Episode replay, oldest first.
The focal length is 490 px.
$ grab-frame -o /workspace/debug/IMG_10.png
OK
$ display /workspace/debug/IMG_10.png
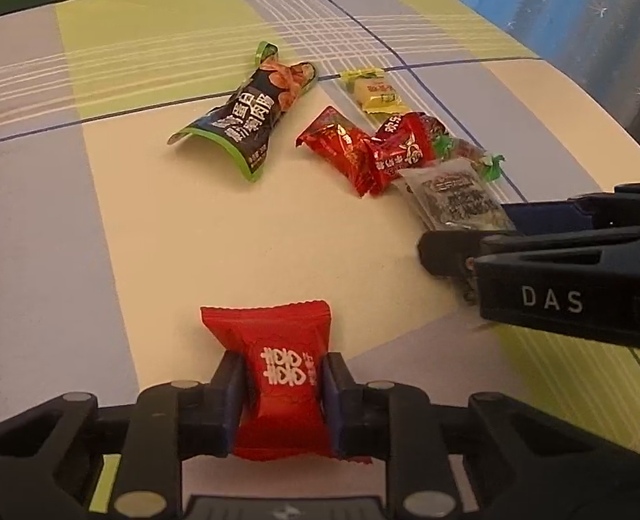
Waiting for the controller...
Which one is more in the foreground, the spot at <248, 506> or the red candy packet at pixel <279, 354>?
The spot at <248, 506>.
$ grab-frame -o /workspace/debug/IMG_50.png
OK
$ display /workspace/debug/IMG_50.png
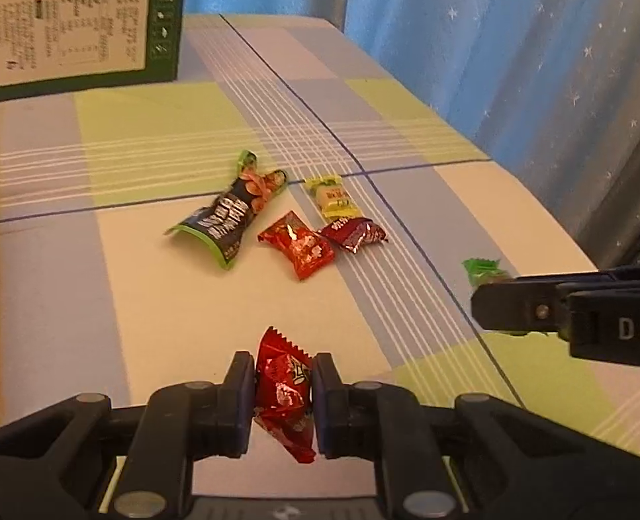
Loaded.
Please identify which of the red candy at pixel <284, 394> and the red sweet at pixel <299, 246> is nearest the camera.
The red candy.
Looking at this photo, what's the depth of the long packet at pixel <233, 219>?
32.1 cm.
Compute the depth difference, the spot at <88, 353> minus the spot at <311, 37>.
-38.9 cm.
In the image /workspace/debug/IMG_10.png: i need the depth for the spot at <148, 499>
6.1 cm.
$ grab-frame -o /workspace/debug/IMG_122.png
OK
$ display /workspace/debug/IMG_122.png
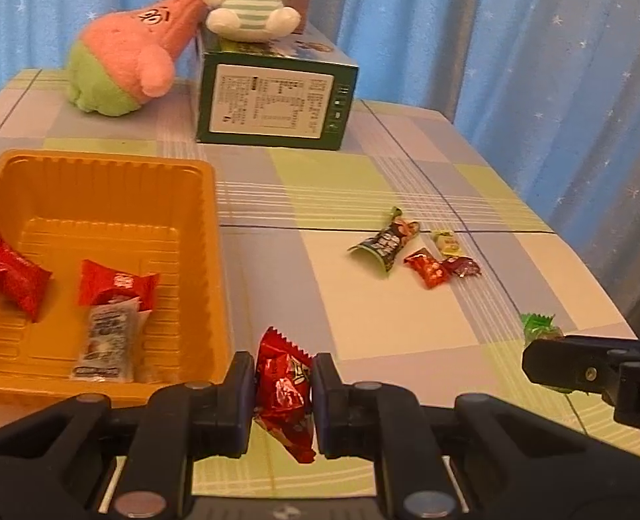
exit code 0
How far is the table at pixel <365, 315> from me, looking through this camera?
45.5 cm.
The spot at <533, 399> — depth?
41.6 cm.
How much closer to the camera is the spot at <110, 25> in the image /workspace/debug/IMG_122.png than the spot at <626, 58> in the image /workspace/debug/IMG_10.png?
26.6 cm.
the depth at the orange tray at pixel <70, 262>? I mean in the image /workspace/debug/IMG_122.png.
41.0 cm.
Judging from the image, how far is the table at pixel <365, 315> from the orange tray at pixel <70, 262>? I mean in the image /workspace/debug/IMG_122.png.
27.6 cm.
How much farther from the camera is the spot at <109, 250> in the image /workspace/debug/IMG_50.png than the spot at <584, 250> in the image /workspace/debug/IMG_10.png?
17.0 cm.
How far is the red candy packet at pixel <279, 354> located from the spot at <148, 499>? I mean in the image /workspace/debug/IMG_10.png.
8.9 cm.
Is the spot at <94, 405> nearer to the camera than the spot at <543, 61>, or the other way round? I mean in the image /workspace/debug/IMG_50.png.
The spot at <94, 405>.
